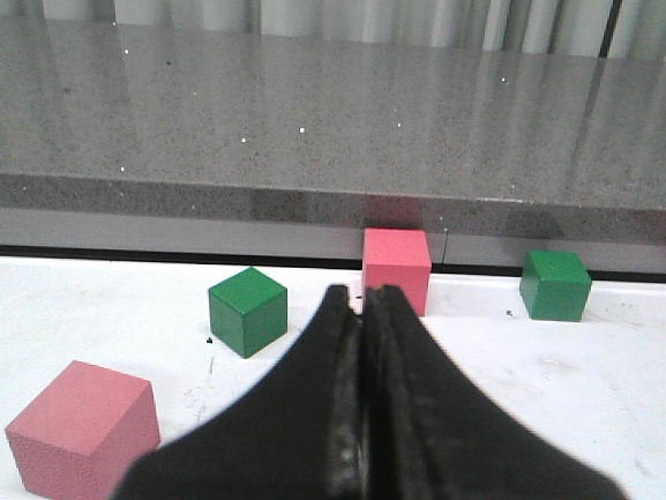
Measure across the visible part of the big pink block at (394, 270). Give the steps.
Real size ~ 5.9 cm
Endpoints: (363, 268), (428, 273)
Apparent size = sqrt((428 - 363)**2 + (273 - 268)**2) = 65 px
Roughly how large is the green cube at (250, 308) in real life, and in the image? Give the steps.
Real size ~ 7.5 cm
Endpoints: (213, 333), (284, 287)
Apparent size = sqrt((284 - 213)**2 + (333 - 287)**2) = 85 px
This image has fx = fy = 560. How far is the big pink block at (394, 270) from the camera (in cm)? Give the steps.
Depth = focal length * real size / apparent size = 560 * 5.9 / 65 = 50.8 cm
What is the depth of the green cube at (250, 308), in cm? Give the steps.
Depth = focal length * real size / apparent size = 560 * 7.5 / 85 = 49.4 cm
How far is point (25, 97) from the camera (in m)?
0.703
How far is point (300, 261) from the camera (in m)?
0.596
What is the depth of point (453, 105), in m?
0.791
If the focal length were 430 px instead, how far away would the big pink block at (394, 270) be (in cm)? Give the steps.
Depth = focal length * real size / apparent size = 430 * 5.9 / 65 = 39.0 cm
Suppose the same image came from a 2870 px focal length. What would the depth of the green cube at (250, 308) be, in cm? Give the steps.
Depth = focal length * real size / apparent size = 2870 * 7.5 / 85 = 253.2 cm
